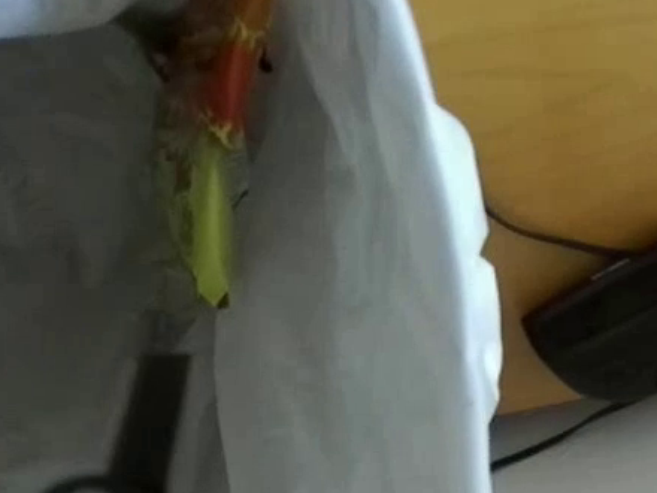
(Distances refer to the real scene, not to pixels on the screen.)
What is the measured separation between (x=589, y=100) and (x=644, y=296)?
95 mm

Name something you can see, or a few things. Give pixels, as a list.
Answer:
- bag [344, 359]

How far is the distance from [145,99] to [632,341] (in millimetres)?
253

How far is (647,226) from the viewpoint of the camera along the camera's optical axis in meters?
0.538

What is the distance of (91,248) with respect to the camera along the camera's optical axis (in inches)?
18.08

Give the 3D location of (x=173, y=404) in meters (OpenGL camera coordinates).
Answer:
(-0.020, -0.020, -0.137)

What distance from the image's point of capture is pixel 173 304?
45.7 centimetres

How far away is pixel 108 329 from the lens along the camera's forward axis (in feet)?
1.477

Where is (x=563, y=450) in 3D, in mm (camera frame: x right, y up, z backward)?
(128, -112, -602)

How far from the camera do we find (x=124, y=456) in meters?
0.125

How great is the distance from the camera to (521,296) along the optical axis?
554 mm

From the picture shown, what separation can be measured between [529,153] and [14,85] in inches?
9.20

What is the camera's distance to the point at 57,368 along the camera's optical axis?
16.98 inches

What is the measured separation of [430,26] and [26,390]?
0.756 ft

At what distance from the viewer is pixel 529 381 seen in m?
0.577
